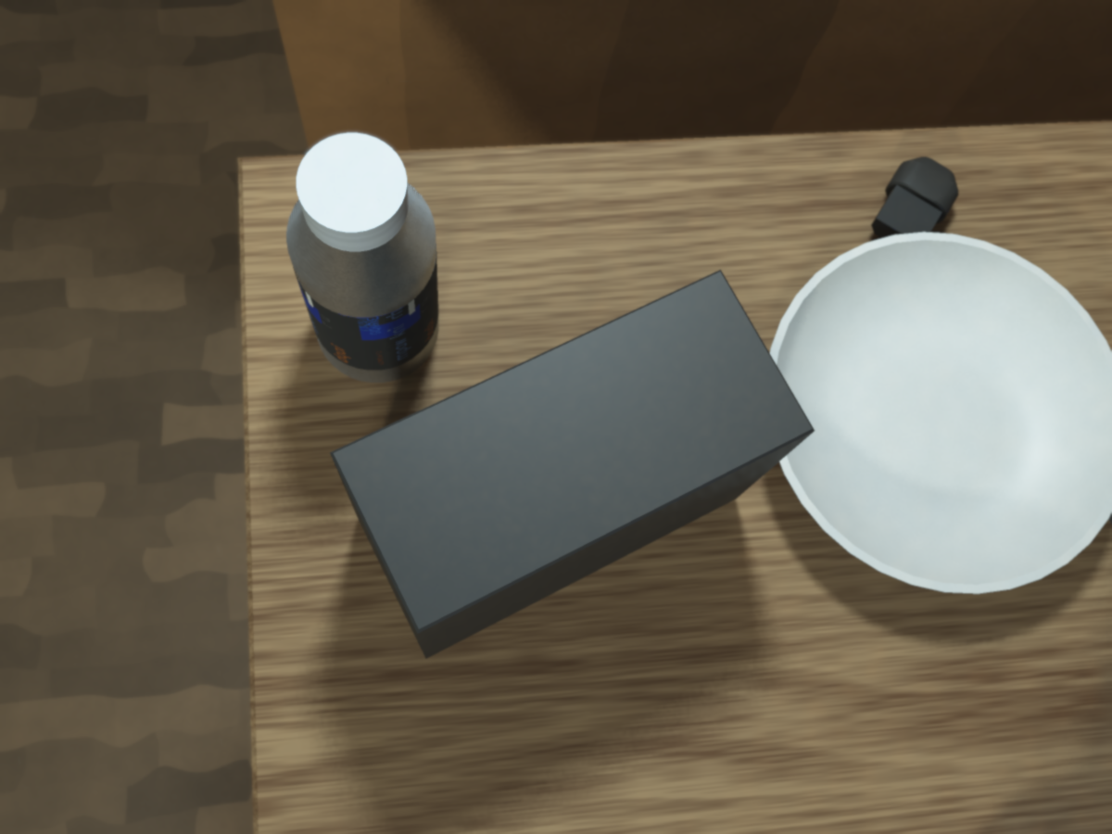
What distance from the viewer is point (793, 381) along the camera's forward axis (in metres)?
0.42

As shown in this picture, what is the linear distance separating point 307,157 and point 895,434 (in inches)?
9.28

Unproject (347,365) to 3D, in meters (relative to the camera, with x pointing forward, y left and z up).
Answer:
(0.407, 0.073, 0.018)

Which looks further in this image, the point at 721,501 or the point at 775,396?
the point at 721,501

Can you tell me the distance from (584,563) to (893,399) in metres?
0.15

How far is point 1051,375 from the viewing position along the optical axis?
433 mm

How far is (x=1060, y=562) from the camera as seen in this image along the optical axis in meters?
0.40

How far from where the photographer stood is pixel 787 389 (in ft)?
1.08

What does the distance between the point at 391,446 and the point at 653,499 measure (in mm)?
73

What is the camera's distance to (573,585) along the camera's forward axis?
40.8 cm

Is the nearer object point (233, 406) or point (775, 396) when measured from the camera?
point (775, 396)

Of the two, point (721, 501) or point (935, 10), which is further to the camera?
point (935, 10)

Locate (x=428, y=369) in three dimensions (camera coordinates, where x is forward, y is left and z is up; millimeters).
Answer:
(424, 47, 17)

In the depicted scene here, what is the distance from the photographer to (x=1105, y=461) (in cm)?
41.4

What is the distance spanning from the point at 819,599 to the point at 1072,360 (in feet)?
0.43

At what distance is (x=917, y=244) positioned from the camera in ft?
1.40

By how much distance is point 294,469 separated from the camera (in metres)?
0.41
